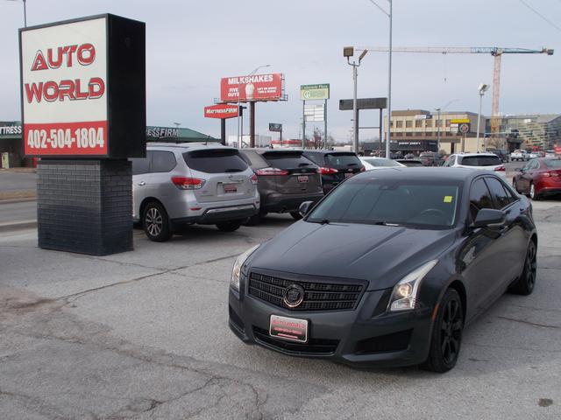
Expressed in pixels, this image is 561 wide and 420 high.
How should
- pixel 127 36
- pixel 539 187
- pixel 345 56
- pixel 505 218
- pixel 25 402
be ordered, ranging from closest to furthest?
pixel 25 402
pixel 505 218
pixel 127 36
pixel 539 187
pixel 345 56

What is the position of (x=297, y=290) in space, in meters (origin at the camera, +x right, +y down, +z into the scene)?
(0.12, 0.59, 4.06)

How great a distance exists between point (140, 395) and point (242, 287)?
1.10 m

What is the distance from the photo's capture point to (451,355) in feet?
14.3

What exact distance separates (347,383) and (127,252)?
6068mm

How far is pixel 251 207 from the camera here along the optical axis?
10750 mm

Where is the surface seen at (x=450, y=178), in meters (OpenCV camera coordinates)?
(1.71, -0.31, 5.64)

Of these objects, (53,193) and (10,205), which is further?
(10,205)

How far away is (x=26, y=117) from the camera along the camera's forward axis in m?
9.54

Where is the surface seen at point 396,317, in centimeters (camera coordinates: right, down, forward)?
(80, 74, 387)

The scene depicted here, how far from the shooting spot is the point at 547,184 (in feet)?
62.0

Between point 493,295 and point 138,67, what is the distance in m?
6.51

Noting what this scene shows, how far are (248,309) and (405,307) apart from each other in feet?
3.90

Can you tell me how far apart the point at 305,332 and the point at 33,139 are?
7.35 metres

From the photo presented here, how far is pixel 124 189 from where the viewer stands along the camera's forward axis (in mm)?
9203

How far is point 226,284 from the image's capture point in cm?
716

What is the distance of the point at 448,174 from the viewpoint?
5805mm

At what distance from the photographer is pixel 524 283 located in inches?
257

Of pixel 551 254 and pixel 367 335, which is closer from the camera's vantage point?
pixel 367 335

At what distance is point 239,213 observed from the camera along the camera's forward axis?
10.5 m

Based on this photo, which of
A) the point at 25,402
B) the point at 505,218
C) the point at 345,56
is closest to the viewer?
the point at 25,402

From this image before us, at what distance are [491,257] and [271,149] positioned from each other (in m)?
7.90
